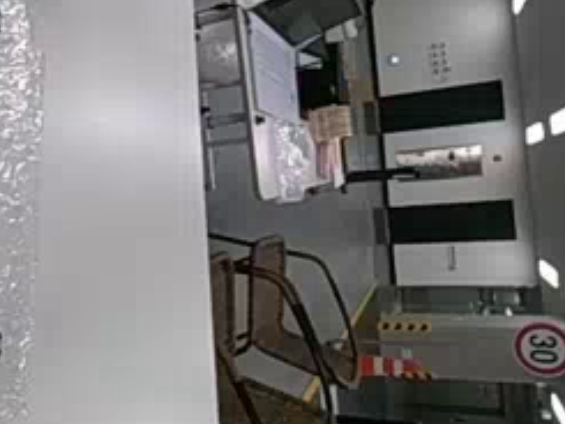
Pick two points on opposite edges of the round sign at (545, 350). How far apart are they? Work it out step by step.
True size ≈ 43.0 cm
Endpoints: (545, 323), (545, 376)
Apparent size = 376 − 323 = 53 px
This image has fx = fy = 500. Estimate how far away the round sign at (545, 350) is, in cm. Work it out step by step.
Distance from the camera = focal length × true size / apparent size = 500 × 43.0 / 53 = 405.7 cm
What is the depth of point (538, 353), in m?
4.10
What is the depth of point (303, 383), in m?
3.90
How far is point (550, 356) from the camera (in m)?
4.07
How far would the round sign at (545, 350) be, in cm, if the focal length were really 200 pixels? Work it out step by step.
Distance from the camera = focal length × true size / apparent size = 200 × 43.0 / 53 = 162.3 cm
